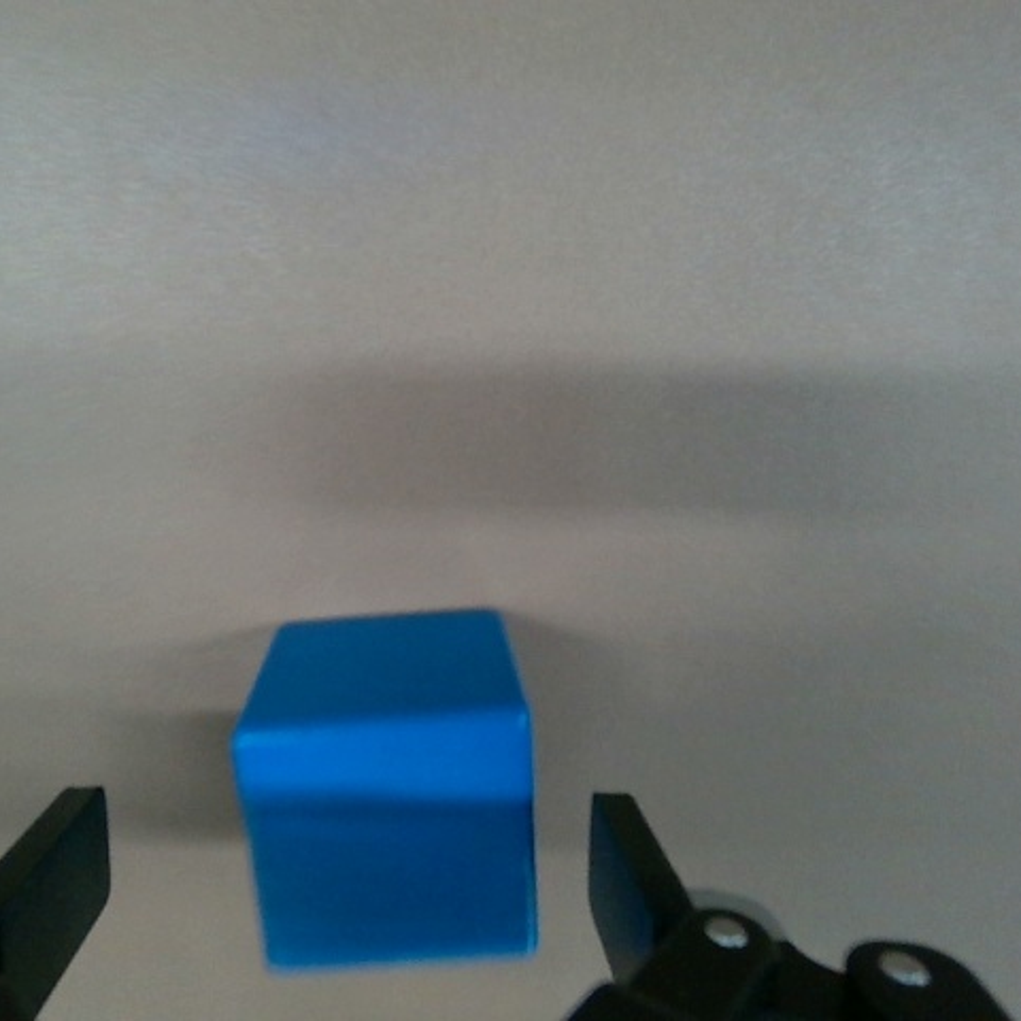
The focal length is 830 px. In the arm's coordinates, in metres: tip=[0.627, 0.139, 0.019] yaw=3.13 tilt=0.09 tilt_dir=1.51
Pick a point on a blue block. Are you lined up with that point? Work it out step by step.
Blue block: at (390, 809)
Where the gripper would land: (357, 813)
Error right in the image ≈ 0.007 m
Error up in the image ≈ 0.015 m
Image right, in the arm's axes = (cos(yaw), sin(yaw)) = (cos(3.13), sin(3.13)) = (-1.000, 0.012)
Image up, in the arm's axes = (-sin(yaw), cos(yaw)) = (-0.012, -1.000)
Move = error right · image right + error up · image up = 0.007 · (-1.000, 0.012) + 0.015 · (-0.012, -1.000) = (-0.007, -0.015) m
Target = tip + move = (0.627, 0.139) + (-0.007, -0.015) = (0.620, 0.124) m
Length of the move = √((-0.007)² + (-0.015)²) = 0.017 m
Lined up (within 0.02 m)? 0.017 < 0.02, so yes
